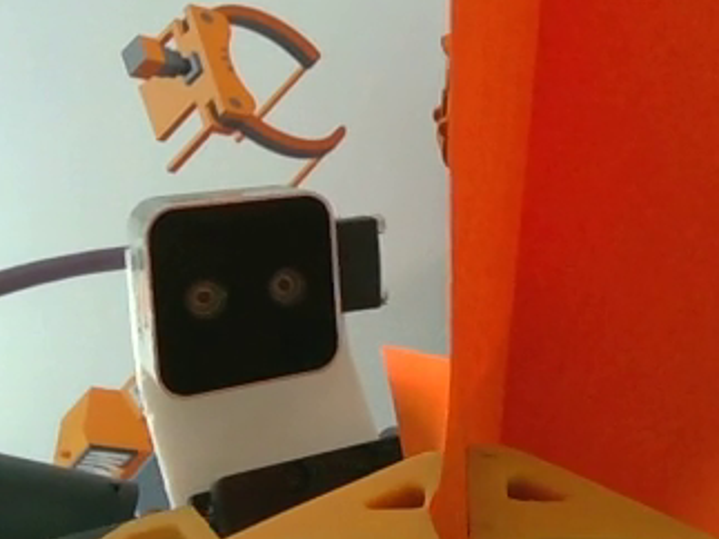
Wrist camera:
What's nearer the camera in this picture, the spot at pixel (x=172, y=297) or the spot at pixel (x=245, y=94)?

spot at pixel (x=172, y=297)

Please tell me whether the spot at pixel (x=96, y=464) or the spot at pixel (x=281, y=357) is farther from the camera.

spot at pixel (x=96, y=464)

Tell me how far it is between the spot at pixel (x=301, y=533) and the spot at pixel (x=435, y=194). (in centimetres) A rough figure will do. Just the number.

69

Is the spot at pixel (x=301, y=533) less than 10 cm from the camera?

Yep

